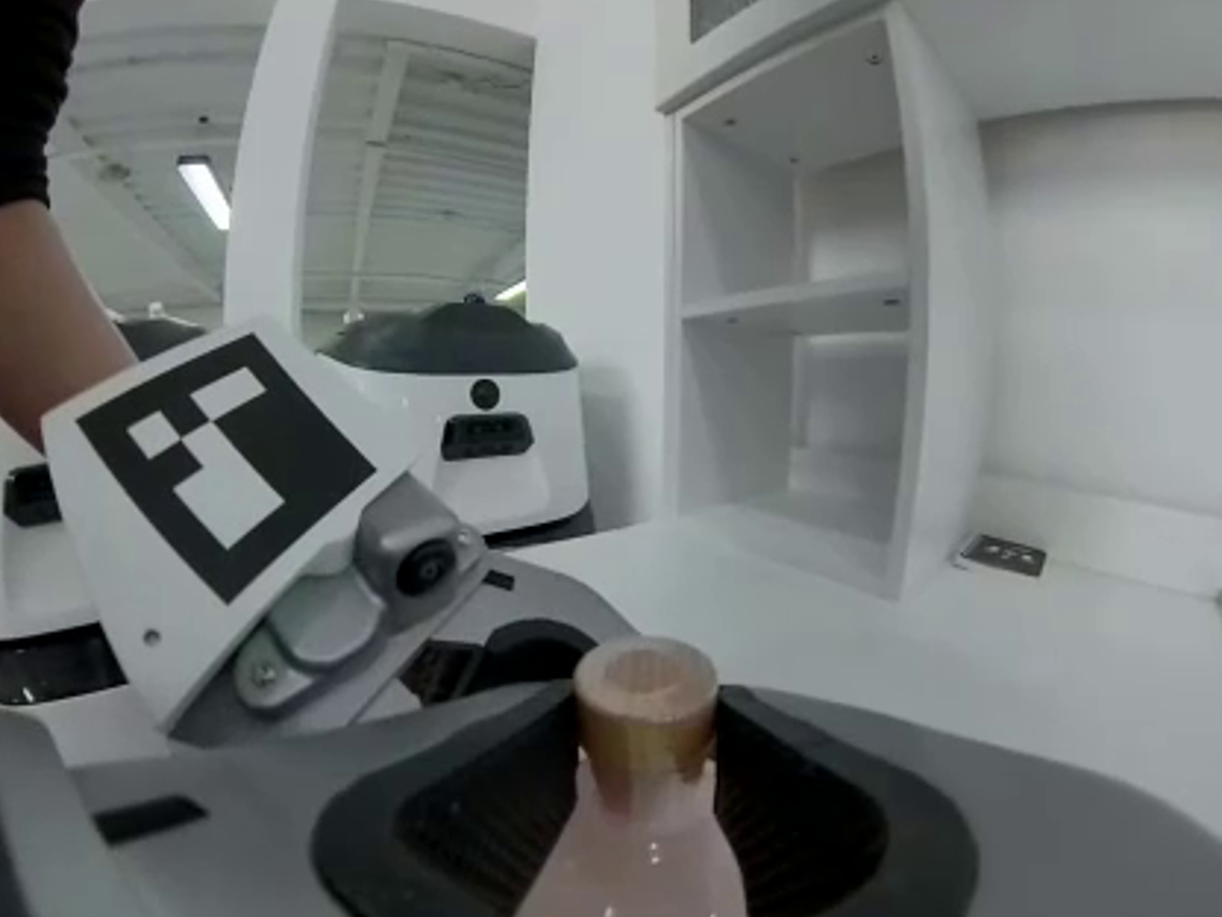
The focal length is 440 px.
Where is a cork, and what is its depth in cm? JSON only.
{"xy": [641, 692], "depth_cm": 8.0}
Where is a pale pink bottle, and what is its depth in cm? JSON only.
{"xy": [641, 800], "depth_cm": 8.1}
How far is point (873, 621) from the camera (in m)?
0.305
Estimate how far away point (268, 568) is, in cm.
7.2
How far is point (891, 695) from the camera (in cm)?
22.6
